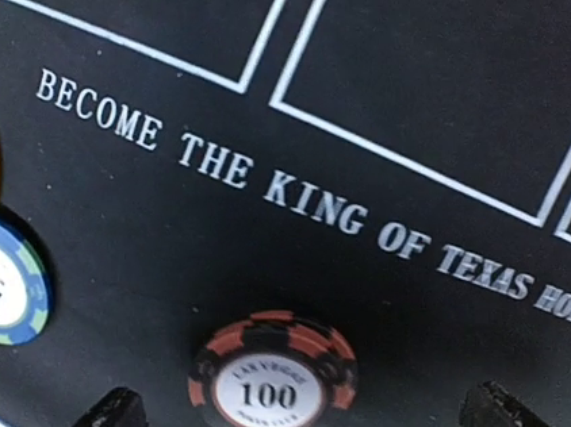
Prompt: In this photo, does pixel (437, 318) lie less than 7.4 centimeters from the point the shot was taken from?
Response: no

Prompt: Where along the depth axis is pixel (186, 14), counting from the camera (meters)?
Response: 0.090

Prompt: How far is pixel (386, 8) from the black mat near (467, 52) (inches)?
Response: 0.8

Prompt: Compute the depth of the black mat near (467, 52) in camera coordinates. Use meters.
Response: 0.090

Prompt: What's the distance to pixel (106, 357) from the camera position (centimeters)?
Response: 11.6

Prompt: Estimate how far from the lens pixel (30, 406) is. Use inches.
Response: 4.7

